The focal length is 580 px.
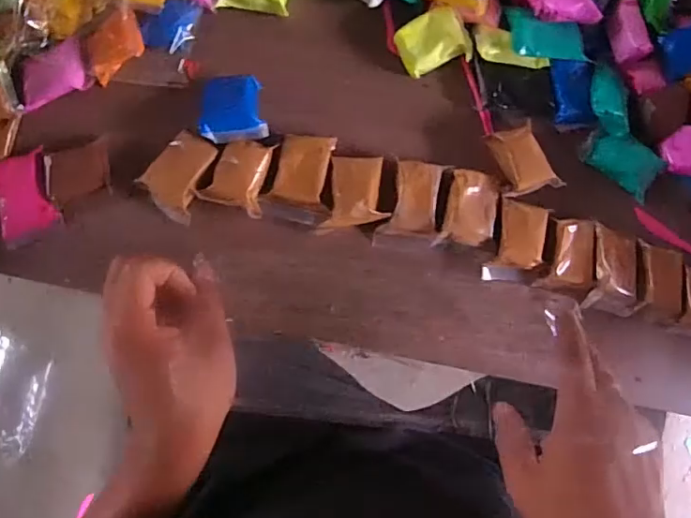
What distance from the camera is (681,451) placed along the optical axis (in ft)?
3.67

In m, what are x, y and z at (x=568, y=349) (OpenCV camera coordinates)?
(0.140, 0.053, 0.339)

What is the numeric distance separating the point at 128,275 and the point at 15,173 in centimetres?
18.4

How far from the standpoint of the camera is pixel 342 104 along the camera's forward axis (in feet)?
1.46

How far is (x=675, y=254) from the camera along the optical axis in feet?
1.43

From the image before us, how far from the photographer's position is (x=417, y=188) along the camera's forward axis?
1.389ft

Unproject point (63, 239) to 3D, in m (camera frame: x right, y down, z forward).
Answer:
(-0.225, -0.021, 0.425)

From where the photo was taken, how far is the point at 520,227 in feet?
1.40

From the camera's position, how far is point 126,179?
17.41 inches

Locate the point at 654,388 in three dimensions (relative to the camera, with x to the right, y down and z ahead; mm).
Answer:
(280, 107, 456)

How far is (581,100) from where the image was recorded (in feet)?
1.44

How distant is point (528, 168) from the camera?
16.63 inches

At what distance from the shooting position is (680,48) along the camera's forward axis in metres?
0.41
